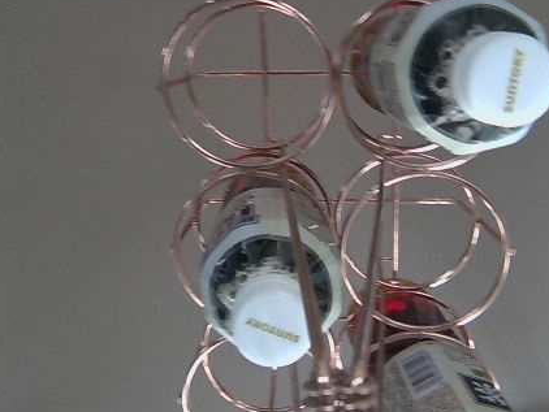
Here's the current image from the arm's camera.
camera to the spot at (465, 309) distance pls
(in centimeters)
61 centimeters
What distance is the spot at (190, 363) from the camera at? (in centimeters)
63 centimeters
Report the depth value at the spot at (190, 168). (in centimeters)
59 centimeters
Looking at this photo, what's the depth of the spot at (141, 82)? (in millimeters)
576 millimeters
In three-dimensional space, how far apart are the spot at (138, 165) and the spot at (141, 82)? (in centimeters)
8 centimeters
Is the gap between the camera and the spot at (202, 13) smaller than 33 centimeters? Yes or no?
no
